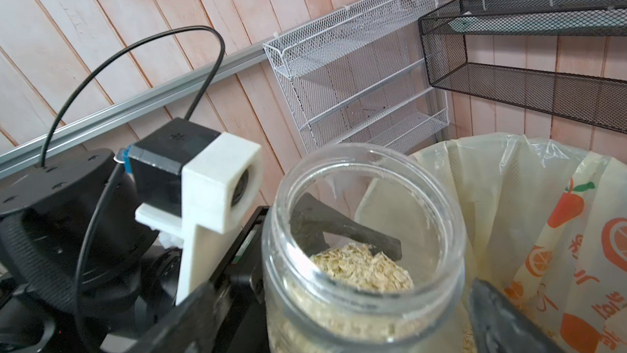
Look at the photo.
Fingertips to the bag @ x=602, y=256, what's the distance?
293 mm.

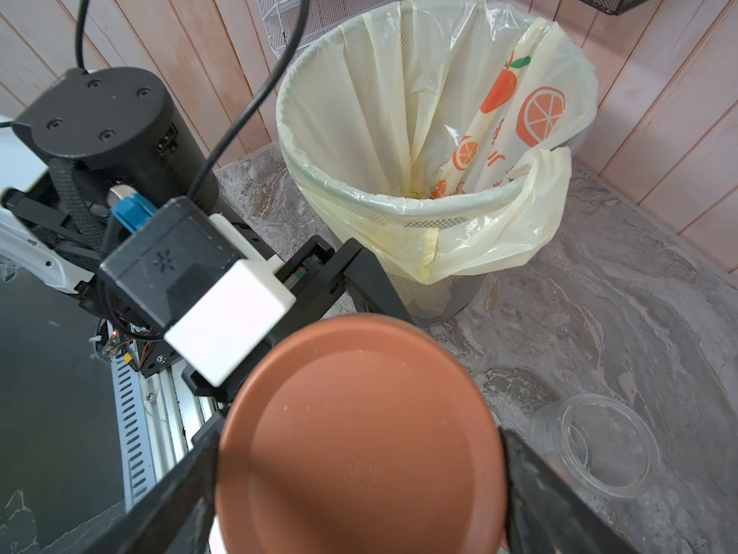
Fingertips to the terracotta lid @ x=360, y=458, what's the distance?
9 mm.

